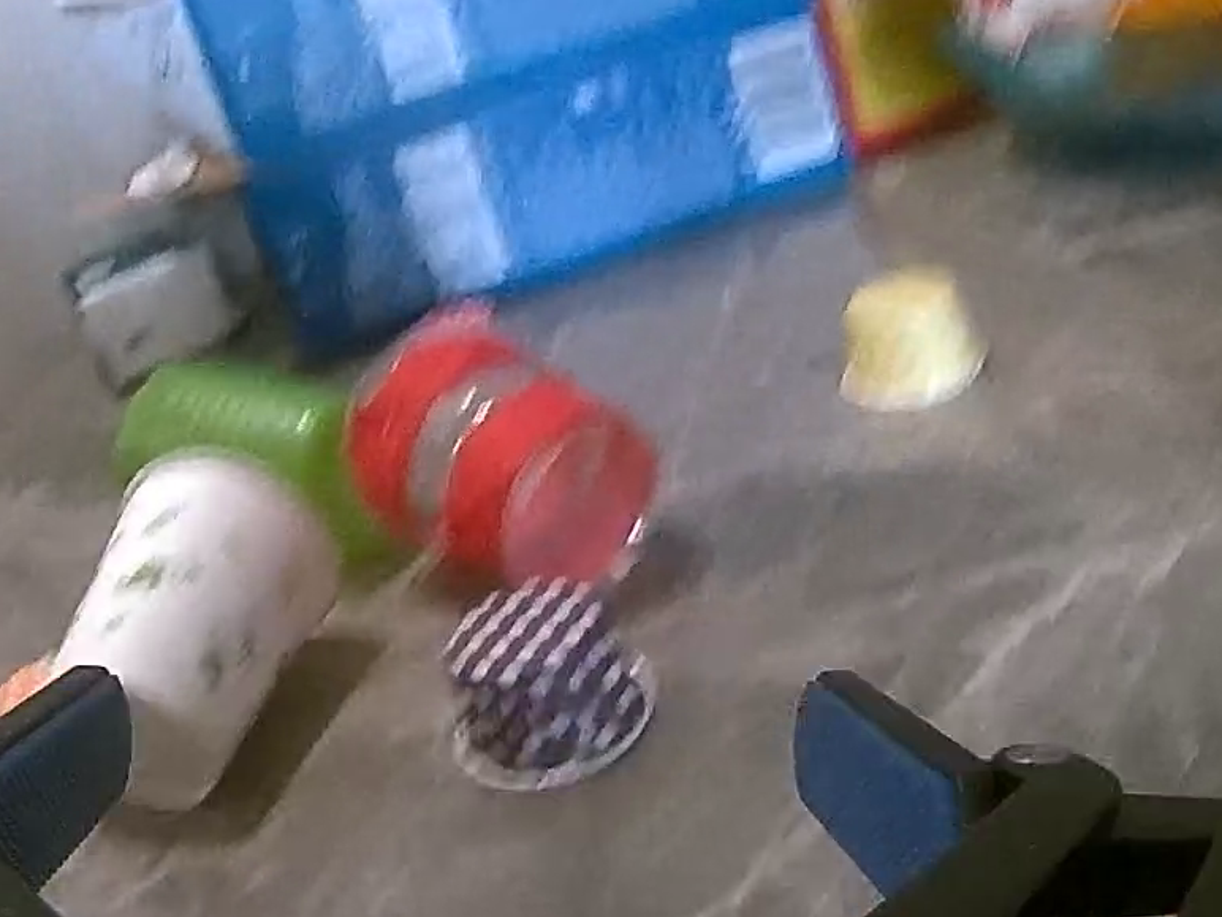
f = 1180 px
[request] Of the grey marbled counter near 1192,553 and the stacked blue boxes, which is a longer way from the camera?
[reply] stacked blue boxes
[request] Set the gripper width for the small striped cup near 543,672: how wide is it, in mm?
[reply] 46
[request] Quick one: depth of the white cup near 195,616, in mm?
[reply] 286
[request] Estimate the distance from the camera to the small striped cup near 543,672. [mm]
[reply] 253
